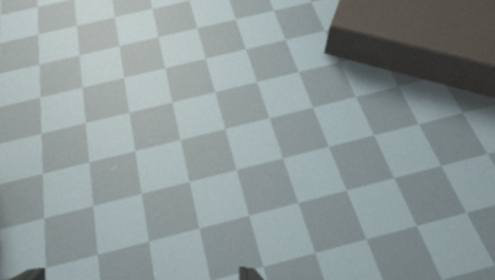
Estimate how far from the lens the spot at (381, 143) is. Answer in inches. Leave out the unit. 7.5
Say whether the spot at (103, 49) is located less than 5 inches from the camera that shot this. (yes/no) No.
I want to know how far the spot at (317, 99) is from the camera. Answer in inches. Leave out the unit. 8.0
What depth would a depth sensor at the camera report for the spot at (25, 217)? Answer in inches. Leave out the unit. 7.0
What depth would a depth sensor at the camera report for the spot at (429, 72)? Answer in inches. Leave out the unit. 7.9
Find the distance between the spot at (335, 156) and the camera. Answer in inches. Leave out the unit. 7.4
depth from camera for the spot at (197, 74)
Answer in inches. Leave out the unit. 8.3
